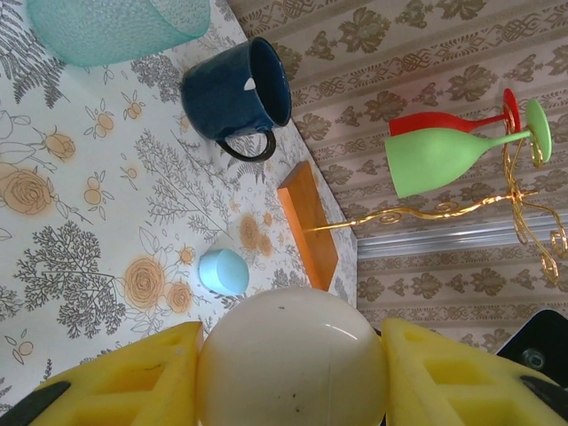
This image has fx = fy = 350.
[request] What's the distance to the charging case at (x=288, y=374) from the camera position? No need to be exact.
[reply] 0.07 m
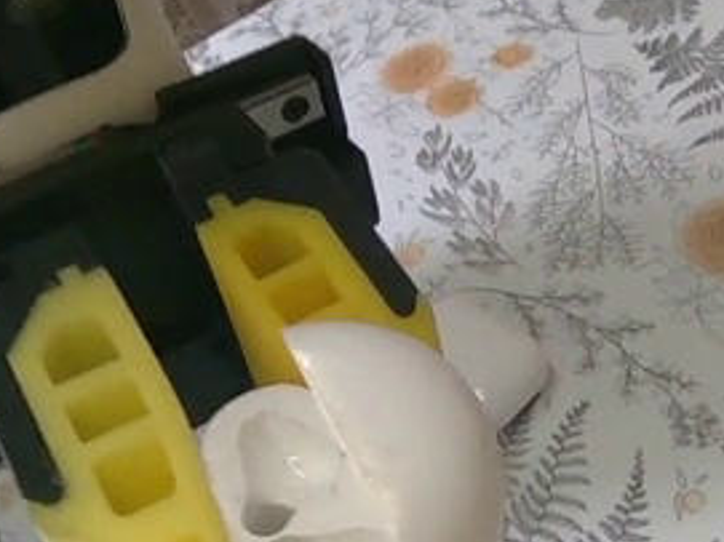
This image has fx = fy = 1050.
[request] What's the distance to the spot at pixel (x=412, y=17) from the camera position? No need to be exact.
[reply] 0.60 m
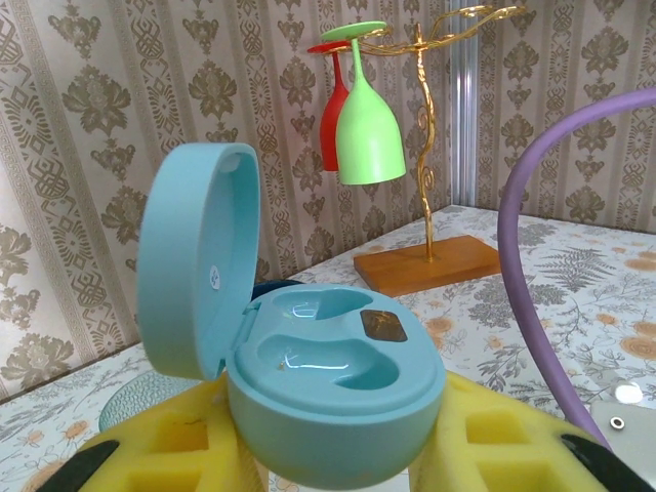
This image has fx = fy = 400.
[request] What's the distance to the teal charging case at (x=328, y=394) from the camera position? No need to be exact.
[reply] 0.06 m
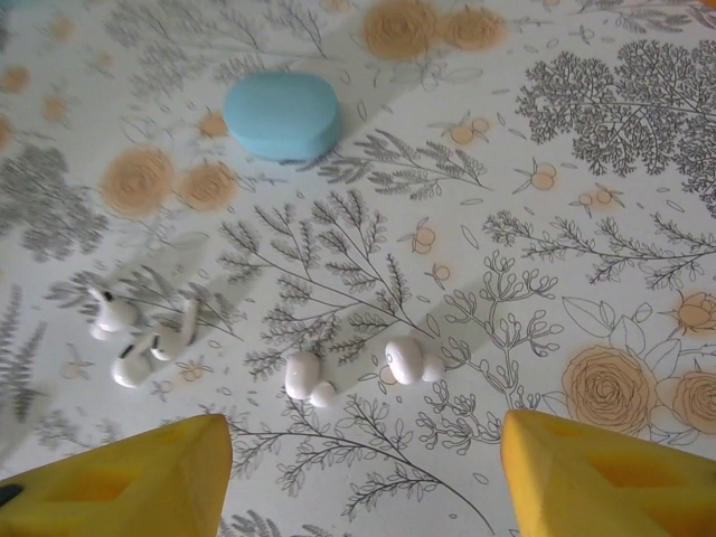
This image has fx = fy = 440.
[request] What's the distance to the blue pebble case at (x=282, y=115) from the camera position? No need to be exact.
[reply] 0.21 m
